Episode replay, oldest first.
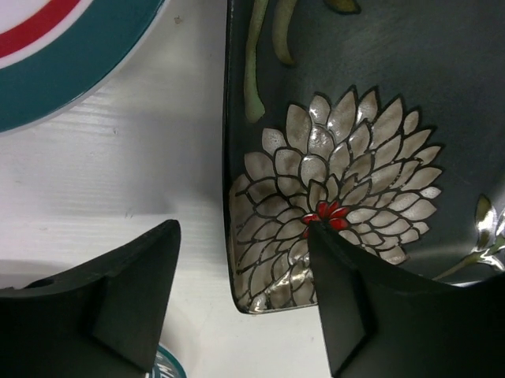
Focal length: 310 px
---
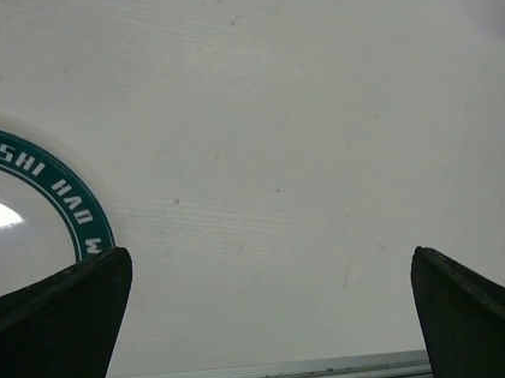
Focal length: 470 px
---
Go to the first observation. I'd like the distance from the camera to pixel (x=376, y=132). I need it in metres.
0.143 m
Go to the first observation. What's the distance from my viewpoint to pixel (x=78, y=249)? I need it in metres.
0.159 m
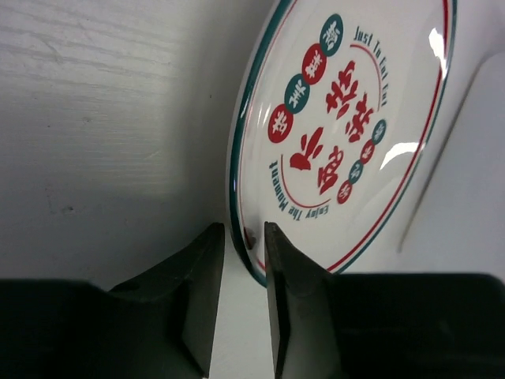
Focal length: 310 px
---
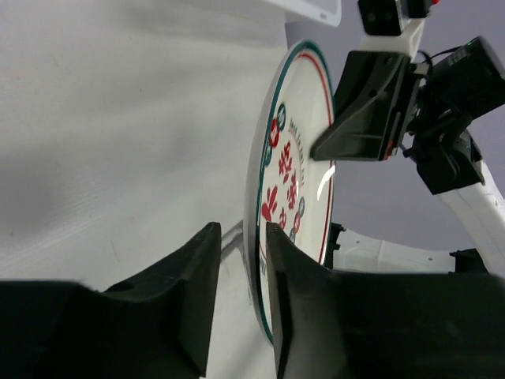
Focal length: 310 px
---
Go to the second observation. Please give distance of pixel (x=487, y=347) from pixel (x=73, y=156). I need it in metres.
0.306 m
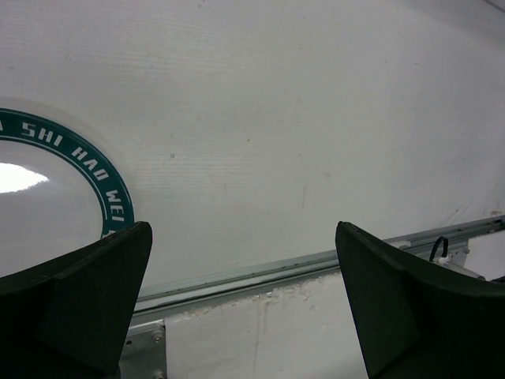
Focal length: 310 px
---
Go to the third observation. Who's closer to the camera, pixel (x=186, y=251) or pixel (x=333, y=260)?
Pixel (x=186, y=251)
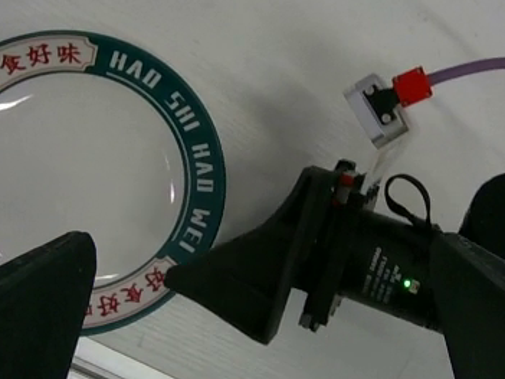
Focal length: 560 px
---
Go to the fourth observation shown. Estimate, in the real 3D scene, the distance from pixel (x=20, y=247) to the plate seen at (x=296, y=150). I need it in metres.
0.275 m
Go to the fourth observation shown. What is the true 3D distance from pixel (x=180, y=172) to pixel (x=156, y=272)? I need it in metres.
0.390 m
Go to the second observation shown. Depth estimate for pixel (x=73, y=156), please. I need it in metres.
0.337 m
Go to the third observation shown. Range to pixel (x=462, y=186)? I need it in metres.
0.341 m
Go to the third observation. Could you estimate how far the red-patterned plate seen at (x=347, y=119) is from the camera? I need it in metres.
0.188 m
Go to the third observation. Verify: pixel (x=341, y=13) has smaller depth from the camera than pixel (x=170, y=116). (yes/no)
No
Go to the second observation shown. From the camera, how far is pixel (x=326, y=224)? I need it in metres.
0.422 m
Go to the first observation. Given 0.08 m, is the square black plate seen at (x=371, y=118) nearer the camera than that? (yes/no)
No
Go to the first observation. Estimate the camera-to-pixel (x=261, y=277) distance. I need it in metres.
0.167 m
